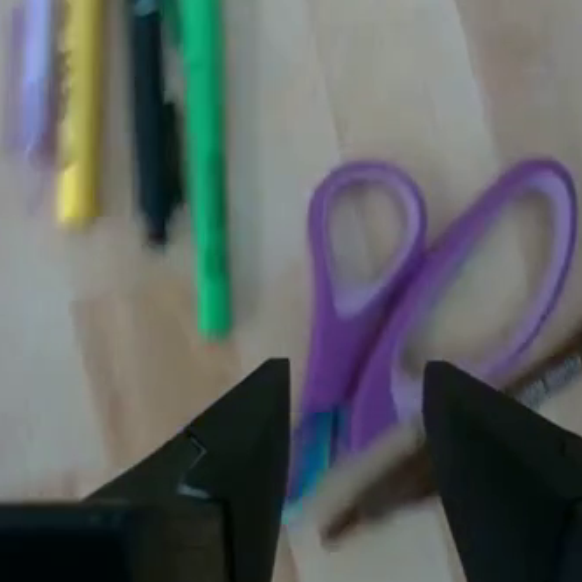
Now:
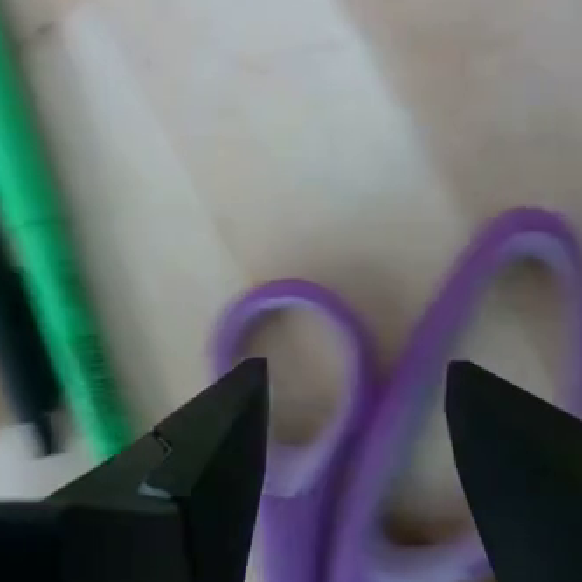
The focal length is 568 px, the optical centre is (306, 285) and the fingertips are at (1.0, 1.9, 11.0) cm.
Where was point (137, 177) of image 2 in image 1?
[279, 59]
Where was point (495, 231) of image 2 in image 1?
[518, 171]
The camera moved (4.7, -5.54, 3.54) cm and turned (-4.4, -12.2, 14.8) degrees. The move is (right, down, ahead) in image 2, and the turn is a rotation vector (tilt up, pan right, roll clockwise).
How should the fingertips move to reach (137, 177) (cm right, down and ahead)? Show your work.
In image 1: (279, 59)
Lens distortion: small
Corrected for the turn = (279, 59) rotated by (4.4, 12.2, -14.8) degrees = (335, 6)
Parallax in x = 335 - 137 = 198 px
Pixels from centre = 335 - 306 = 29 px
Depth = (focal length * move right - pixels from centre * move ahead) / parallax = (568 * 4.7 - 29 * 3.54) / 198 = (2669.6 - 102.66) / 198 = 2566.94 / 198 = 13.0 cm
Right of the camera = (x - centre x) * depth / focal length = (137 - 306) * 13.0 / 568 = -3.9 cm
Down from the camera = (y - centre y) * depth / focal length = (177 - 285) * 13.0 / 568 = -2.5 cm
From the fingertips = (right, down, depth) - fingertips = (-3.9, -2.5, 13.0) - (1.0, 1.9, 11.0) = (-4.9, -4.4, 2.0) cm
If I closed now, would that point be between the fingertips? no
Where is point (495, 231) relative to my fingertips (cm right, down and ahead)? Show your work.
In image 1: (518, 171)
Lens distortion: small
Corrected for the turn = (518, 171) rotated by (4.4, 12.2, -14.8) degrees = (627, 36)
Parallax in y = 36 - 231 = -195 px
Pixels from centre = 36 - 285 = -249 px
Depth = (focal length * move down - pixels from centre * move ahead) / parallax = (568 * (-5.54) - (-249) * 3.54) / (-195) = (-3146.72 - (-881.46)) / (-195) = -2265.26 / (-195) = 11.6 cm
Right of the camera = (x - centre x) * depth / focal length = (495 - 306) * 11.6 / 568 = 3.9 cm
Down from the camera = (y - centre y) * depth / focal length = (231 - 285) * 11.6 / 568 = -1.1 cm
From the fingertips = (right, down, depth) - fingertips = (3.9, -1.1, 11.6) - (1.0, 1.9, 11.0) = (2.9, -3.0, 0.6) cm
If I closed now, would that point be between the fingertips? no
